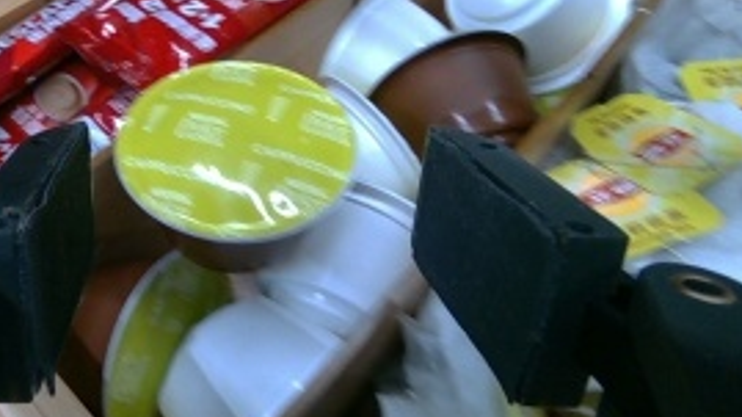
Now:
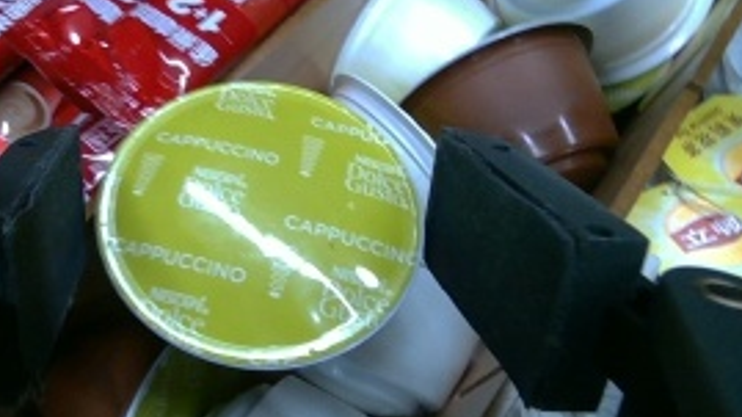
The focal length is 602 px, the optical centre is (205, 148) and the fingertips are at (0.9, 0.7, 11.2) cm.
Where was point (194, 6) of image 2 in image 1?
[199, 10]
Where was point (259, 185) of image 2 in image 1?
[236, 125]
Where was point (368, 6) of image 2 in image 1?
[344, 24]
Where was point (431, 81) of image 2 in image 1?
[392, 76]
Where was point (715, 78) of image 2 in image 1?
[625, 80]
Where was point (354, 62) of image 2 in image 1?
[335, 67]
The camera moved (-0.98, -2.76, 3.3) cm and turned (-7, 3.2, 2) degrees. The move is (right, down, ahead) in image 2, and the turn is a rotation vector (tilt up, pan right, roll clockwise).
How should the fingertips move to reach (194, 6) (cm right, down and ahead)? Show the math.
Same point in image 1: (199, 10)
Lens distortion: small
Without the rotation = (199, 10) rotated by (7, -3.2, -2) degrees = (158, -70)
Disparity in y = -70 - 6 = -76 px
Pixels from centre = -70 - 148 = -218 px
Depth = (focal length × move down - pixels from centre × move ahead) / disparity = (602 × (-2.76) - (-218) × 3.3) / (-76) = (-1661.52 - (-719.4)) / (-76) = -942.12 / (-76) = 12.4 cm
Right of the camera = (x - centre x) × depth / focal length = (194 - 205) × 12.4 / 602 = -0.2 cm
Down from the camera = (y - centre y) × depth / focal length = (6 - 148) × 12.4 / 602 = -2.9 cm
Offset = (right, down, depth) - fingertips = (-0.2, -2.9, 12.4) - (0.9, 0.7, 11.2) = (-1.1, -3.6, 1.2) cm
Between the fingers? no
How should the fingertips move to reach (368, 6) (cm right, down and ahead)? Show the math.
Same point in image 1: (344, 24)
Lens distortion: small
Without the rotation = (344, 24) rotated by (7, -3.2, -2) degrees = (307, -58)
Disparity in y = -58 - 6 = -64 px
Pixels from centre = -58 - 148 = -206 px
Depth = (focal length × move down - pixels from centre × move ahead) / disparity = (602 × (-2.76) - (-206) × 3.3) / (-64) = (-1661.52 - (-679.8)) / (-64) = -981.72 / (-64) = 15.3 cm
Right of the camera = (x - centre x) × depth / focal length = (368 - 205) × 15.3 / 602 = 4.1 cm
Down from the camera = (y - centre y) × depth / focal length = (6 - 148) × 15.3 / 602 = -3.6 cm
Offset = (right, down, depth) - fingertips = (4.1, -3.6, 15.3) - (0.9, 0.7, 11.2) = (3.2, -4.3, 4.1) cm
Between the fingers? no
